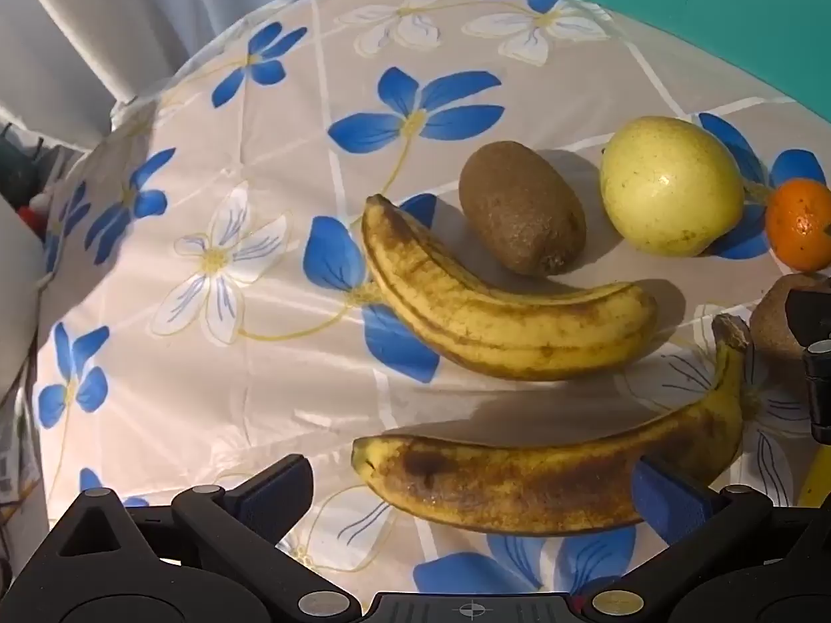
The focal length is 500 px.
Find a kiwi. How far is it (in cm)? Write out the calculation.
Location: (522, 209)
Opposite edges: (482, 241), (561, 177)
Span in the image = √((561 − 482)² + (241 − 177)²) = 102 px
True span ≈ 4.4 cm
Distance from the camera = focal length × true span ÷ span in the image = 500 × 4.4 ÷ 102 = 21.6 cm
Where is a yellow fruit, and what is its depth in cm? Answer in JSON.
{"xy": [670, 182], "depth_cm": 17.6}
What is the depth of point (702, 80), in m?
0.254
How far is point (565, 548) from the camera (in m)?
0.179
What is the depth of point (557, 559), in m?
0.178
